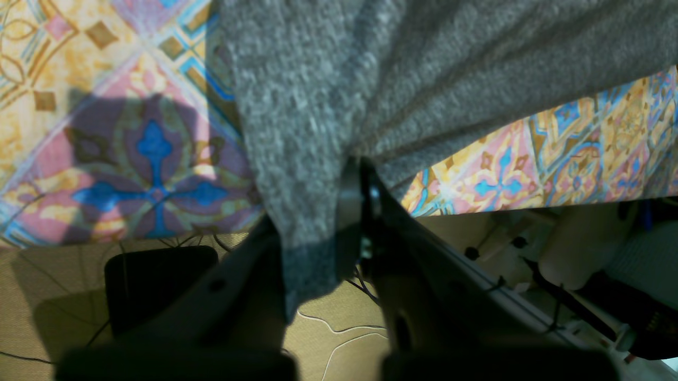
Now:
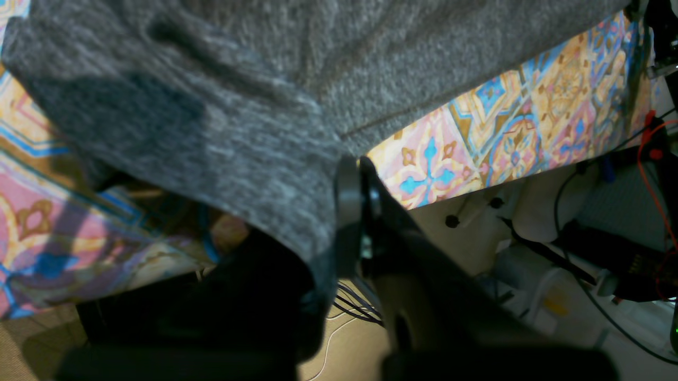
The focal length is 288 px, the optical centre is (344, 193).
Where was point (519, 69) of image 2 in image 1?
[595, 97]
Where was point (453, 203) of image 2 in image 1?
[475, 235]
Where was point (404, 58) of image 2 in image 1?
[513, 68]
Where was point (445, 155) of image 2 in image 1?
[516, 167]
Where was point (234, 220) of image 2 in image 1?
hidden
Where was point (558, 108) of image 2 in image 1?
[621, 142]
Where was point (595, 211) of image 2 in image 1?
[625, 264]
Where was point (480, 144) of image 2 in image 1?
[548, 162]
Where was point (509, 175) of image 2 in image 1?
[568, 199]
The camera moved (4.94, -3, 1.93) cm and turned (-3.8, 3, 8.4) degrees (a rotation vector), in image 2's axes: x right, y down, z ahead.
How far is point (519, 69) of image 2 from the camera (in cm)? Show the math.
Match in image 1: (595, 97)
Lens distortion: small
Without the rotation = (595, 97) rotated by (3.8, -3, -8.4) degrees = (559, 45)
Shift in x = 559 - 519 = 40 px
Pixels from centre = 559 - 344 = 215 px
Depth = (focal length × move right - pixels from centre × move ahead) / shift = (288 × 4.94 - 215 × 1.93) / 40 = (1422.72 - 414.95) / 40 = 1007.77 / 40 = 25.2 cm
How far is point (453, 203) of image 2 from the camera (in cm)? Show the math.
Match in image 1: (475, 235)
Lens distortion: small
Without the rotation = (475, 235) rotated by (3.8, -3, -8.4) degrees = (460, 197)
Shift in x = 460 - 453 = 7 px, too small to triangulate
Estimated depth ≈ 161.0 cm
